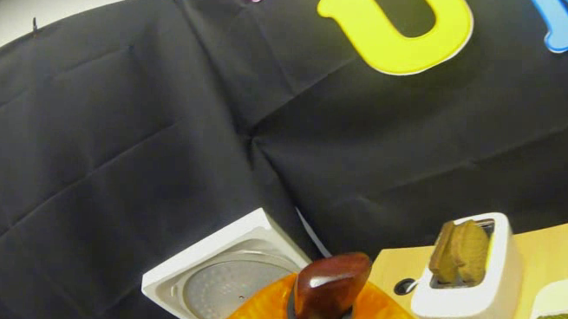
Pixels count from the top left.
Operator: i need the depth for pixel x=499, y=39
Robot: 38.7 centimetres
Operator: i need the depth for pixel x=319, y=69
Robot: 68.0 centimetres
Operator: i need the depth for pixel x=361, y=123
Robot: 68.0 centimetres
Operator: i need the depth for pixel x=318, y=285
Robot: 8.9 centimetres
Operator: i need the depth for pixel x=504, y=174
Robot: 49.5 centimetres
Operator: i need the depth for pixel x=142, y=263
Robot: 99.6 centimetres
